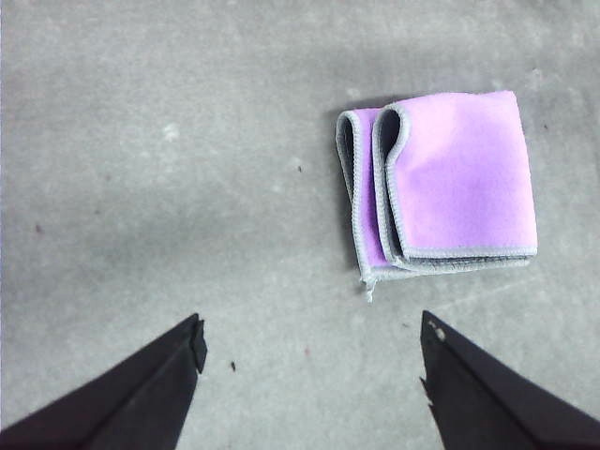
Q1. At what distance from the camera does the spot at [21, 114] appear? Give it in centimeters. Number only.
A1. 23.0

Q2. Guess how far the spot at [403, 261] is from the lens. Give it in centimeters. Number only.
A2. 26.3

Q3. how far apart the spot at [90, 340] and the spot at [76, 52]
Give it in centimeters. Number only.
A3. 16.3

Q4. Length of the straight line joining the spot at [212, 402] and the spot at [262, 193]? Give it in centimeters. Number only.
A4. 12.4

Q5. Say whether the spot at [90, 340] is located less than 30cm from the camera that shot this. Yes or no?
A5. yes

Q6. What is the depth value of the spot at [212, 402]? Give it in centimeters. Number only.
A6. 23.5

